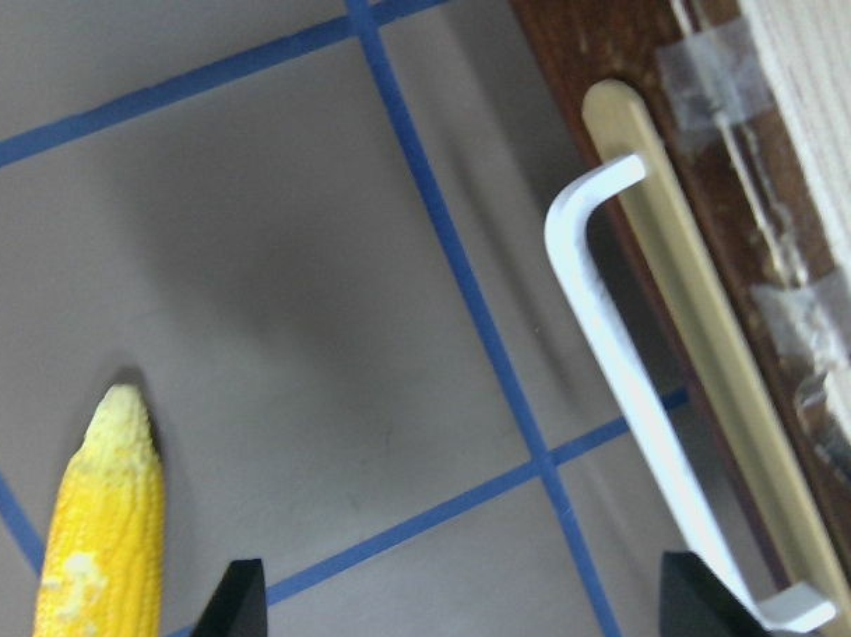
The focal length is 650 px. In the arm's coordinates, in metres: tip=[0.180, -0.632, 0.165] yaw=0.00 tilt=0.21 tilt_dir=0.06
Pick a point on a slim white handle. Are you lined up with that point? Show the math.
Slim white handle: pixel (799, 608)
Spot straight below the gripper: (364, 421)
Gap right in the picture ≈ 0.126 m
Gap up in the picture ≈ -0.040 m
Picture right, in the arm's axes = (cos(yaw), sin(yaw)) = (cos(0.00), sin(0.00)) = (1.000, 0.000)
Picture up, in the arm's axes = (-sin(yaw), cos(yaw)) = (0.000, 1.000)
Move = gap right * picture right + gap up * picture up = 0.126 * (1.000, 0.000) + (-0.040) * (0.000, 1.000) = (0.126, -0.040) m
New position = tip + move = (0.180, -0.632) + (0.126, -0.040) = (0.306, -0.672) m
Distance to move = sqrt(0.126^2 + (-0.040)^2) = 0.132 m
Lined up (within 0.02 m)? 0.132 >= 0.02, so no
